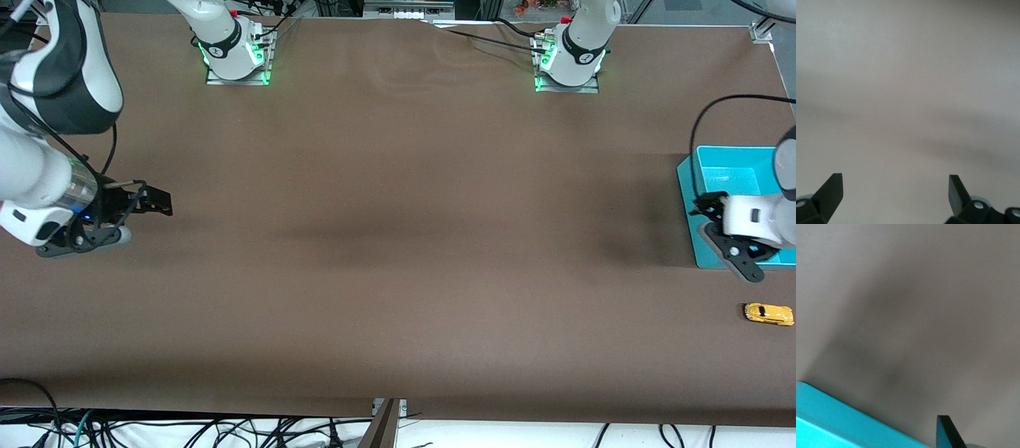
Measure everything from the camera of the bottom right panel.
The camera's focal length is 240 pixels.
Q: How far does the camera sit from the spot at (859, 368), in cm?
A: about 41.1 centimetres
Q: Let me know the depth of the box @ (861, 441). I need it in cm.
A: about 35.2 centimetres
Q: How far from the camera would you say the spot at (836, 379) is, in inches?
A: about 16.1 inches
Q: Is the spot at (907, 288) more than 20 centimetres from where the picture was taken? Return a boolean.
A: true
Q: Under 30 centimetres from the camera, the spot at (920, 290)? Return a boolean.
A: false
